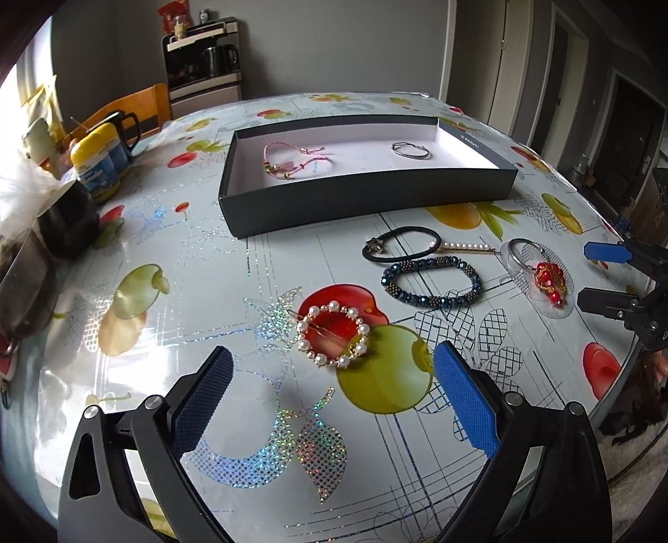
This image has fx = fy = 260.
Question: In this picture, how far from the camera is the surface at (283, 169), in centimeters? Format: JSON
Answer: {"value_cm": 26.2}

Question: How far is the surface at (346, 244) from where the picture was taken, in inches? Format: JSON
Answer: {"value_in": 7.6}

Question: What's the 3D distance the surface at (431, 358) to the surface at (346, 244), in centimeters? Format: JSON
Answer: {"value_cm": 10.2}

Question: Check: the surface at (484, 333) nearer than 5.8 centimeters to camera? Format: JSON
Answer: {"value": false}

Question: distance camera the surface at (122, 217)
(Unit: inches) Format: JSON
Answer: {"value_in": 9.1}

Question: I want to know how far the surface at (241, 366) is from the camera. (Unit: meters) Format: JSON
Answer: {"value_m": 0.131}

